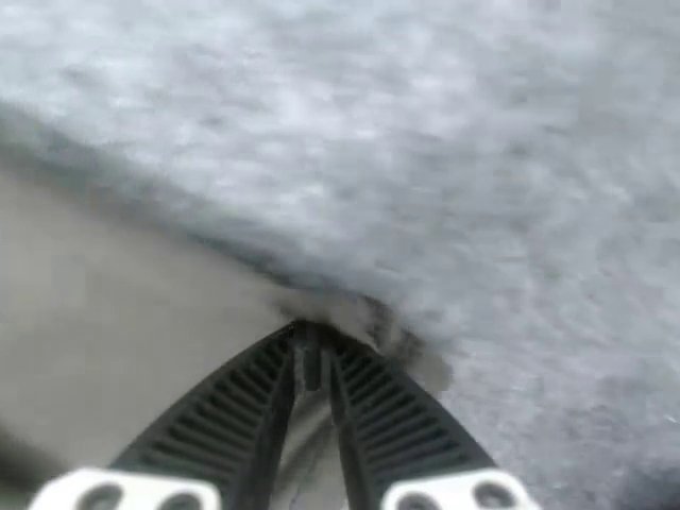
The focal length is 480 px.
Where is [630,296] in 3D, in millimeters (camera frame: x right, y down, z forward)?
(72, 11, 123)

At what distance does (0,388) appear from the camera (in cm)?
13.5

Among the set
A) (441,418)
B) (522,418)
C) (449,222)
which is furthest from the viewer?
(522,418)

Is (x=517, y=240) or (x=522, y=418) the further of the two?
(x=522, y=418)

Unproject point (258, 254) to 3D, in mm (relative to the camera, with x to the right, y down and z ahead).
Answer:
(-23, 0, 121)

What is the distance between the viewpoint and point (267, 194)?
0.115 metres

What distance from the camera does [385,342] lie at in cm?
12.8

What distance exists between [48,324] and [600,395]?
0.152 metres

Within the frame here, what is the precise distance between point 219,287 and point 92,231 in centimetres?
3.4

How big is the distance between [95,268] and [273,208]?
5.0 centimetres

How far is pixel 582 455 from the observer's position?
0.145 m

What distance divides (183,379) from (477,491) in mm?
88

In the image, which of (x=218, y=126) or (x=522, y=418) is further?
(x=522, y=418)

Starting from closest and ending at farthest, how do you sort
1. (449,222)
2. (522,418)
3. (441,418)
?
(441,418), (449,222), (522,418)

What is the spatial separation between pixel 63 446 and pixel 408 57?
146 millimetres

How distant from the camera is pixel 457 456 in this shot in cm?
8.4

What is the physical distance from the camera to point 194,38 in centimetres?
10.2

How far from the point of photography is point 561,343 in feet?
0.423

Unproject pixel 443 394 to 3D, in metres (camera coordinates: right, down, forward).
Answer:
(0.027, 0.040, 0.137)

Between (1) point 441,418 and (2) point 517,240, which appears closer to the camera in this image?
(1) point 441,418

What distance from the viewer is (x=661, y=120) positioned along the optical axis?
0.106 meters

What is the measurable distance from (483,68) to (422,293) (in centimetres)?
5.5

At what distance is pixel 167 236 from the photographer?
120mm
